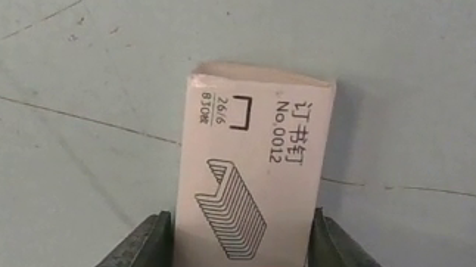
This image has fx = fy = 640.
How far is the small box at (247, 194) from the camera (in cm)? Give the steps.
True size ≈ 2.9 cm
Edges: (178, 184), (315, 204)
Size in the image = √((315 − 178)² + (204 − 184)²) = 138 px
Distance from the camera = focal length × true size / size in the image = 640 × 2.9 / 138 = 13.4 cm
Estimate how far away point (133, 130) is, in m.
0.146
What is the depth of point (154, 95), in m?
0.144
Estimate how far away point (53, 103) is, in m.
0.143
